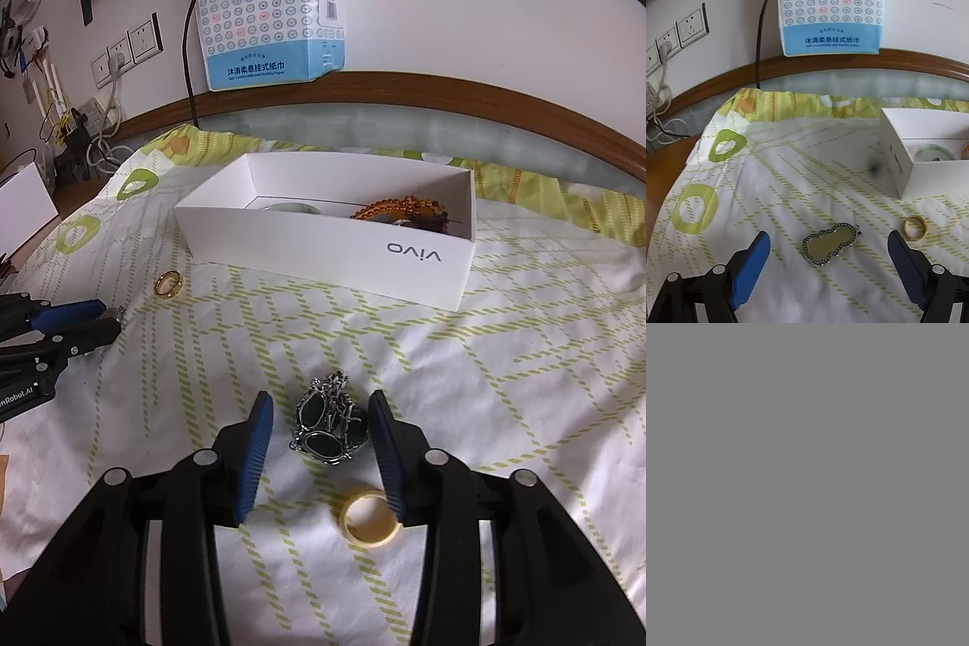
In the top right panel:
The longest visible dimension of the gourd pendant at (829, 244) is 4.9 cm.
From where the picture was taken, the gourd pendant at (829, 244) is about 13.3 cm away.
